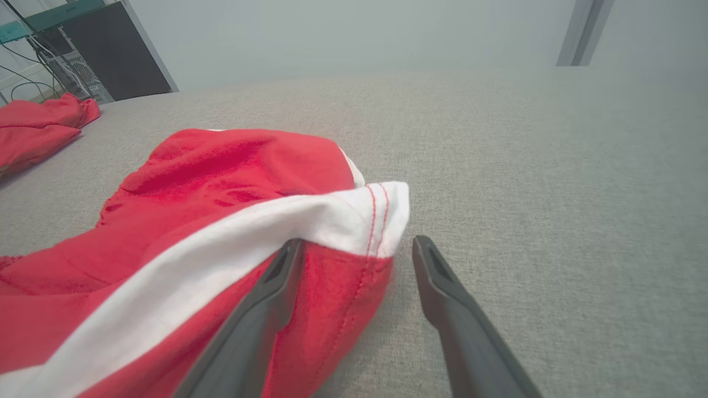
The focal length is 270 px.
is pixel (x=243, y=93) closer than 50 cm to the camera
yes

Report the point-to-point distance between pixel (x=186, y=23) and pixel (x=225, y=150). Answer in centimetres.
70.2

Depth of pixel (x=186, y=23) from the viewer, in centimetres?
61.5

Which is nearest the camera out of pixel (x=88, y=42) and pixel (x=325, y=69)?
pixel (x=325, y=69)

